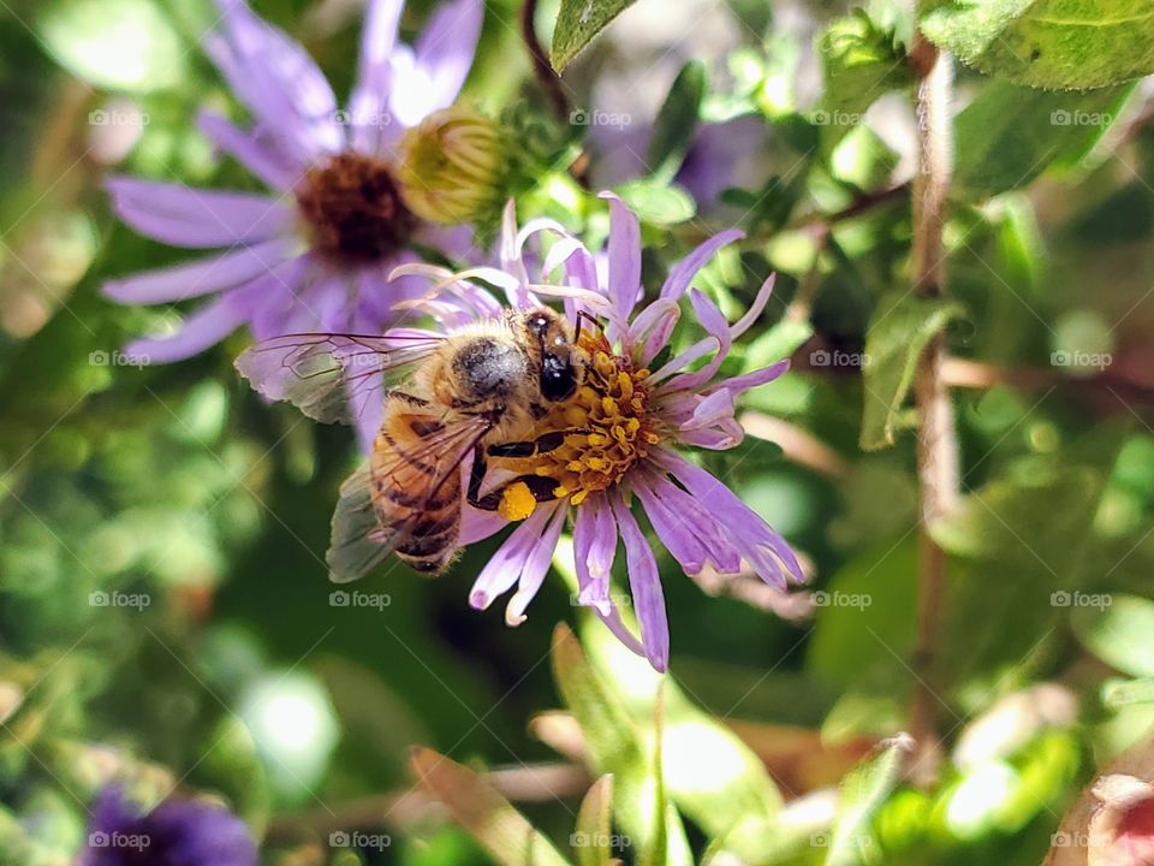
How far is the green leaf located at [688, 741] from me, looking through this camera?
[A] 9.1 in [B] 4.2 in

B

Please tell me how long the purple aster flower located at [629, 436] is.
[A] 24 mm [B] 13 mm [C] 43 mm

A

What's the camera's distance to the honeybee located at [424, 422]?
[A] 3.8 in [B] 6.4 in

A

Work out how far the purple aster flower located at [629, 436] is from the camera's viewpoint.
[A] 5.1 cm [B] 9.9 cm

B

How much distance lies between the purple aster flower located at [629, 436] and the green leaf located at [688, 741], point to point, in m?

0.019 m.

